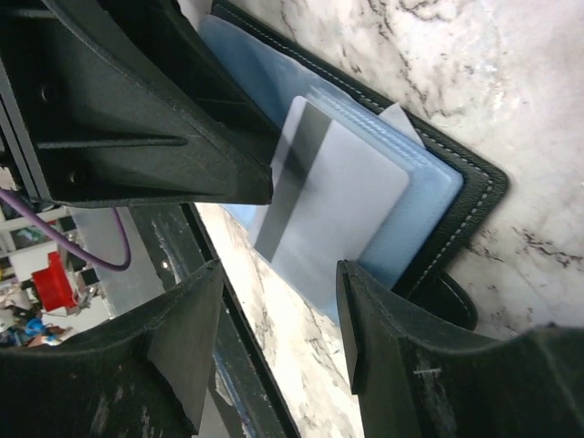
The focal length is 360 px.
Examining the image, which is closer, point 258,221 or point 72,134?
point 72,134

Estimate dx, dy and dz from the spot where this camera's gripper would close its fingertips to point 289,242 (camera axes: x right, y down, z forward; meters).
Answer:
(0.003, -0.010, 0.022)

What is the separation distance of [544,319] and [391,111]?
0.08m

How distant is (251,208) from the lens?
0.19 metres

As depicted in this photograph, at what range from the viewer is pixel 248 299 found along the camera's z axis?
25.1cm

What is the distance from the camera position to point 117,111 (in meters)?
0.12

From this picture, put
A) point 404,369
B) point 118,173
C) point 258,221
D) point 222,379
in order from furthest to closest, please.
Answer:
point 222,379 > point 258,221 > point 118,173 > point 404,369

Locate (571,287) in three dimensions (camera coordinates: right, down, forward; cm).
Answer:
(7.8, 1.9, 9.9)

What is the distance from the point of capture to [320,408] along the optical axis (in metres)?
0.22

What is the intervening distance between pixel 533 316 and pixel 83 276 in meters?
0.76

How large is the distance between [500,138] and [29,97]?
144 mm

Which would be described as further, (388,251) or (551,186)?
(388,251)

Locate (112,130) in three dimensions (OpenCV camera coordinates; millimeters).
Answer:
(-65, -32, 126)

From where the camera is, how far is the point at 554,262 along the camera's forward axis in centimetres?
10.1

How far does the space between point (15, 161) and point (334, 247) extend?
121 mm

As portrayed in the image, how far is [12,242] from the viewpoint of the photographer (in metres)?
1.83

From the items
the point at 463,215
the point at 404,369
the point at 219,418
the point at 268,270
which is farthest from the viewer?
the point at 219,418

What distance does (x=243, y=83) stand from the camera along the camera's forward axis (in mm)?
163

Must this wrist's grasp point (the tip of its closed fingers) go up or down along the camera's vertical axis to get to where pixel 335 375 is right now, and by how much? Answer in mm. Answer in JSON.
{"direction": "down", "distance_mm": 66}

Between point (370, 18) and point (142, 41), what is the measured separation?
0.303 ft

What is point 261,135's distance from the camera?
0.516 feet

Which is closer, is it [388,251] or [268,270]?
[388,251]

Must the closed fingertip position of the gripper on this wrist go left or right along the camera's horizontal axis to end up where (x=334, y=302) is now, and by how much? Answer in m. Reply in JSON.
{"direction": "right", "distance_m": 0.024}

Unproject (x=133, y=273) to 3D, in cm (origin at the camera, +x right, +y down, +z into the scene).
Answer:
(-21.4, 6.9, 47.3)

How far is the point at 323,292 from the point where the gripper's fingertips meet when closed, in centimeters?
2.9

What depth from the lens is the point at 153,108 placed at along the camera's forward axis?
120 millimetres
